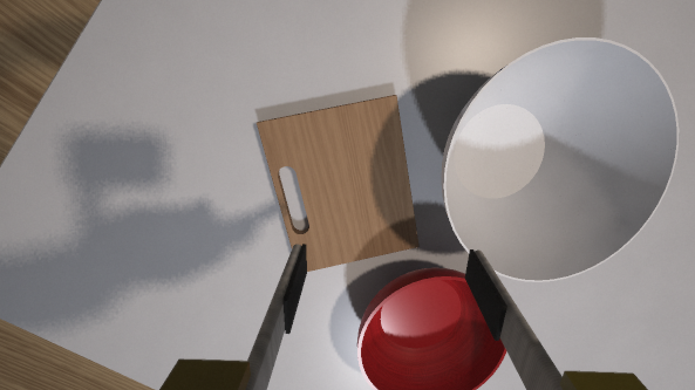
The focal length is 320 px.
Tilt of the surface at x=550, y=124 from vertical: 32 deg
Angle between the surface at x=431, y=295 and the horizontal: 0 deg
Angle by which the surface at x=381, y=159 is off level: 0 deg
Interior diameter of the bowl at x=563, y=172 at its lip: 15.7 cm
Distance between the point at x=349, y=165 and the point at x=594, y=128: 19.4 cm
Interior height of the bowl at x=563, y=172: 7.9 cm
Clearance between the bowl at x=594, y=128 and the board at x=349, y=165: 3.3 cm
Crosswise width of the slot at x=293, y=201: 1.5 cm
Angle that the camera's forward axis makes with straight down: 17 deg
